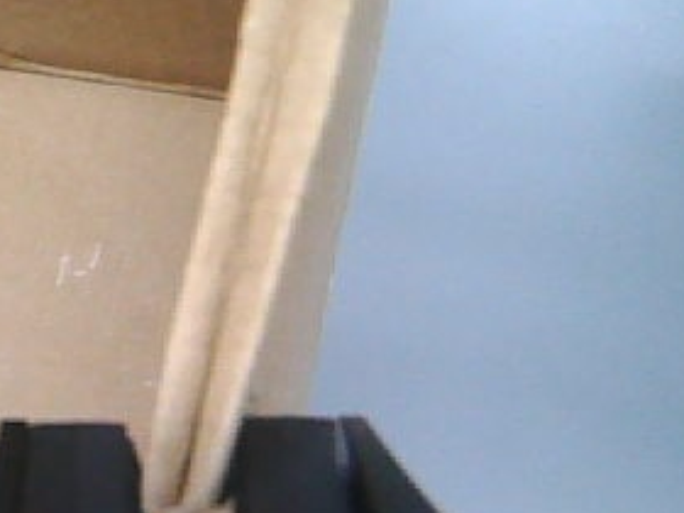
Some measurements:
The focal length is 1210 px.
Query: Okay, pixel column 30, row 211 versus pixel column 15, row 462: which one's closer to the camera?
Result: pixel column 15, row 462
Query: Okay, pixel column 128, row 338 versus pixel column 345, row 116: which one's closer to the camera?
Result: pixel column 345, row 116
Query: Okay, pixel column 79, row 247 versus pixel column 287, row 94: which one's closer to the camera?
Result: pixel column 287, row 94
Query: Find the real distance, not the image one, between pixel column 245, row 431 and pixel column 287, row 94. [centimetres]
Result: 3.2
Query: Work out how far pixel column 245, row 431 is from the camera's viewpoint. [centimetres]
Result: 10.9
Query: Estimate the true distance between pixel column 128, row 338 and pixel column 30, row 211. [centimetres]
Result: 4.7
Query: Any idea how far pixel column 15, row 462 is from pixel column 79, row 247, in centimetres?
Result: 22.4
